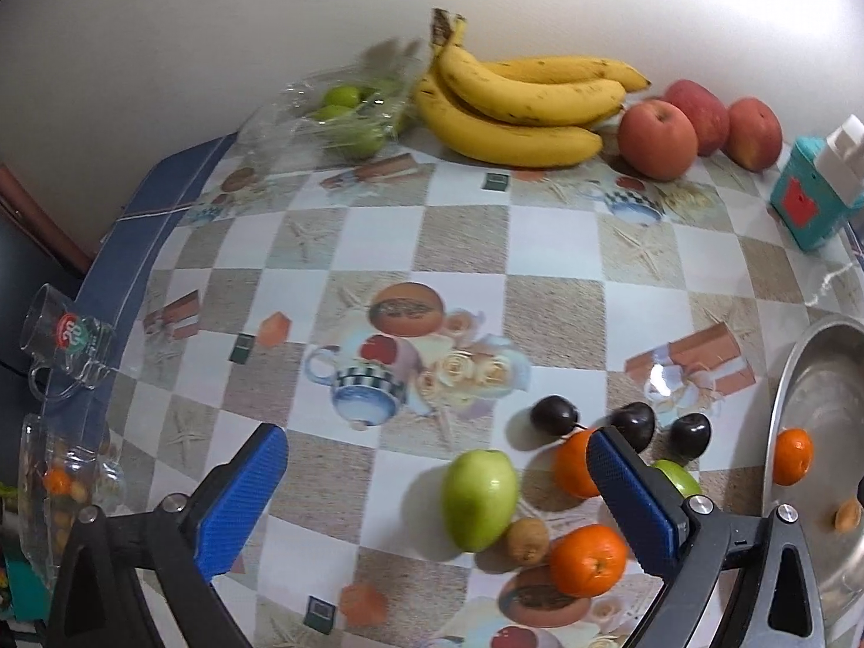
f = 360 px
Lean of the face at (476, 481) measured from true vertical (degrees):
84
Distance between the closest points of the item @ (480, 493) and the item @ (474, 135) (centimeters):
21.5
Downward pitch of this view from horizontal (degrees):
63
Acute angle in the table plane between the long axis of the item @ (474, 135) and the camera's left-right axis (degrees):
31
